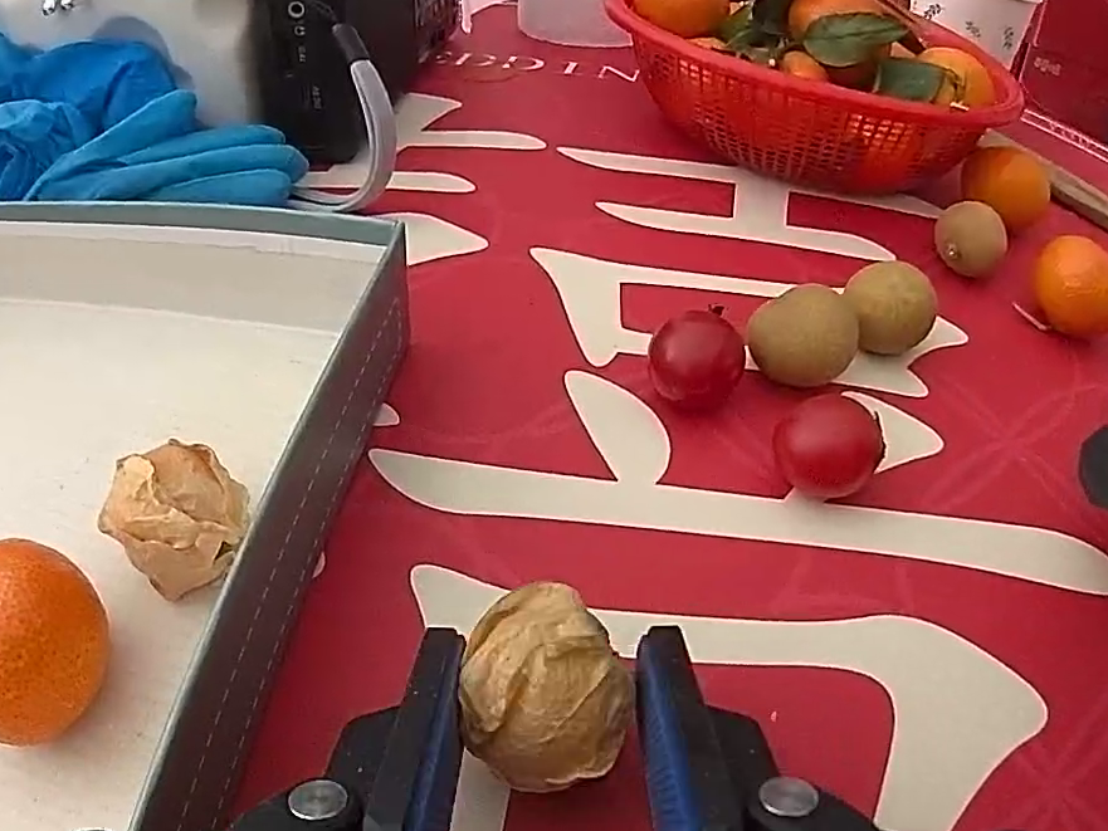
Question: If the arm must stay on the far side of the black radio at pixel [352, 16] from the papery husk fruit at pixel [543, 688], which side of the black radio at pixel [352, 16] should it be on, right or left?
Answer: Left.

Question: Which is nearer the left edge of the frame, the black radio at pixel [352, 16] or the papery husk fruit at pixel [543, 688]?
Answer: The black radio.

